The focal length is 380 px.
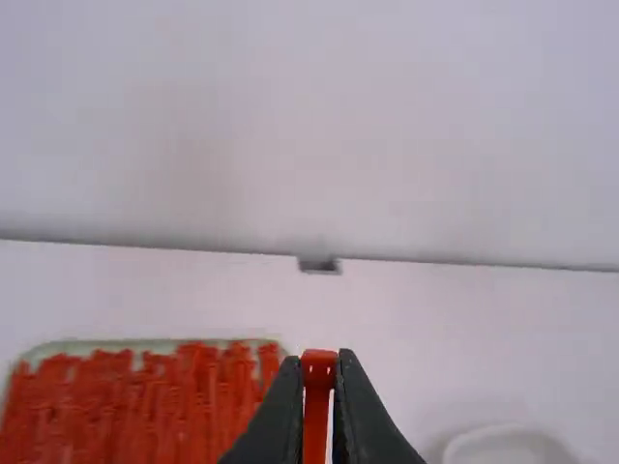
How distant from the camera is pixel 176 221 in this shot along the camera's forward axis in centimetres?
48.0

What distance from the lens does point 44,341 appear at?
363 mm

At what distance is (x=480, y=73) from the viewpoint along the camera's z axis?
16.60 inches

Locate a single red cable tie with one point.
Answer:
(317,382)

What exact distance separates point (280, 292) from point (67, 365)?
0.796ft

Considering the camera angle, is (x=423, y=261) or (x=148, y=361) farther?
(x=423, y=261)

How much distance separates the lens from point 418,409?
44.6 centimetres

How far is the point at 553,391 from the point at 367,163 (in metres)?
0.419

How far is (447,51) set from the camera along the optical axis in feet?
1.295

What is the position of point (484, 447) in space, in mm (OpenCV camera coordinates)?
(191, 243, 429)

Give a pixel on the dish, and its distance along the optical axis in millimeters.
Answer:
[503,445], 439 millimeters

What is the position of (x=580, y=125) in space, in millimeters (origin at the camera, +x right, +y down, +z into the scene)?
(360, -151, 511)

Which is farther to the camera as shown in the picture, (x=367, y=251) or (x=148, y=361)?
(x=367, y=251)

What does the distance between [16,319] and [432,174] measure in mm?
507

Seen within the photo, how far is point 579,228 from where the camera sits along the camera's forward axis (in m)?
0.702

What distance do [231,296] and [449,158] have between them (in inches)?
13.21

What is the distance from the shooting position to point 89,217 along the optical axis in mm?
448

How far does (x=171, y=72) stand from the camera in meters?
0.352

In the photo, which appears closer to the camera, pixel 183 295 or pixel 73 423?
pixel 73 423
